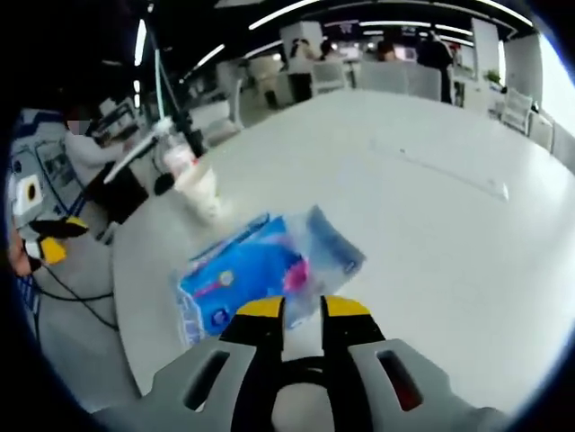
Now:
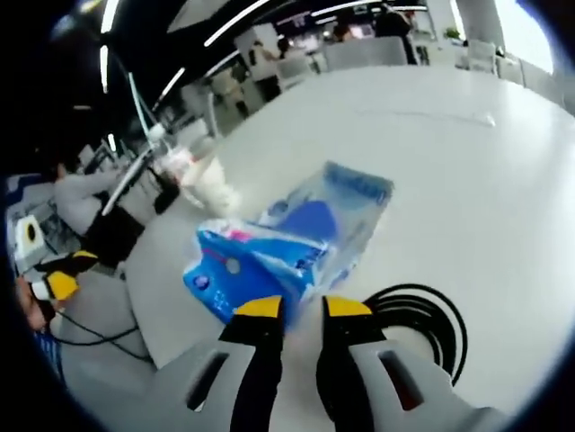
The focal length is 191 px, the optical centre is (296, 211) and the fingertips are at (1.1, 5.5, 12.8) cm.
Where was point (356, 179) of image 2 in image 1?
[332, 238]
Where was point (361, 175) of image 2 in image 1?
[338, 235]
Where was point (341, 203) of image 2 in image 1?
[312, 257]
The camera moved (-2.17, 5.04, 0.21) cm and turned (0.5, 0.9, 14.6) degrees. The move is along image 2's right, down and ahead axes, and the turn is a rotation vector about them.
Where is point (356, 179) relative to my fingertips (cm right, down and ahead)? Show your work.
Match in image 1: (332, 238)
Lens distortion: small
With the camera's turn undone = (332, 238) rotated by (-0.5, -0.9, -14.6) degrees = (335, 230)
Parallax in y = 230 - 179 = 51 px
Pixels from centre = 230 - 211 = 19 px
Depth = (focal length * move down - pixels from centre * move ahead) / parallax = (191 * 5.04 - 19 * 0.21) / 51 = (962.64 - 3.99) / 51 = 958.65 / 51 = 18.8 cm
Right of the camera: about 6.1 cm
Down from the camera: about -3.3 cm
Offset = (right, down, depth) - fingertips = (6.1, -3.3, 18.8) - (1.1, 5.5, 12.8) = (5.0, -8.8, 6.0) cm
Is that point where the fingertips would close? no
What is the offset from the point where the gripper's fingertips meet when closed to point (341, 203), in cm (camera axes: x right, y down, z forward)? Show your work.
Match in image 1: (312, 257)
Lens distortion: small
With the camera's turn undone = (312, 257) rotated by (-0.5, -0.9, -14.6) degrees = (320, 254)
Parallax in y = 254 - 203 = 51 px
Pixels from centre = 254 - 211 = 43 px
Depth = (focal length * move down - pixels from centre * move ahead) / parallax = (191 * 5.04 - 43 * 0.21) / 51 = (962.64 - 9.03) / 51 = 953.61 / 51 = 18.7 cm
Right of the camera = (x - centre x) * depth / focal length = (341 - 296) * 18.7 / 191 = 4.4 cm
Down from the camera = (y - centre y) * depth / focal length = (203 - 211) * 18.7 / 191 = -0.8 cm
Offset = (right, down, depth) - fingertips = (4.4, -0.8, 18.7) - (1.1, 5.5, 12.8) = (3.3, -6.3, 5.9) cm
Is that point where the fingertips would close? no
